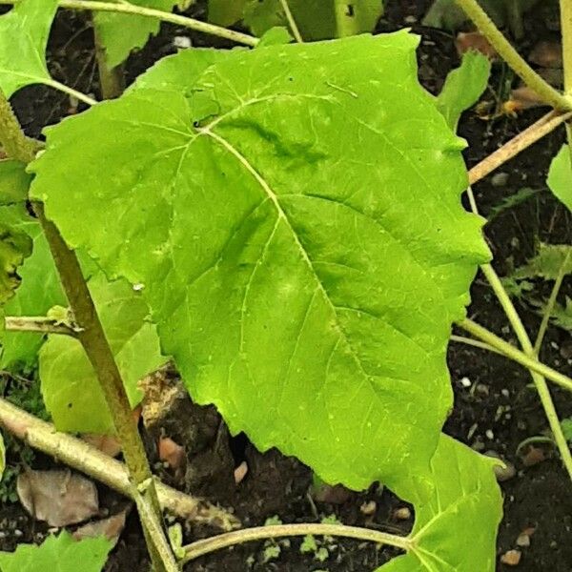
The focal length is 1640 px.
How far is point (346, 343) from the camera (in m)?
0.63
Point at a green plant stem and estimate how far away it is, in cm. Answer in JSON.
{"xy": [291, 531], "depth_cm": 83.3}
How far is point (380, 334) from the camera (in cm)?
63.5
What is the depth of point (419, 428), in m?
0.64
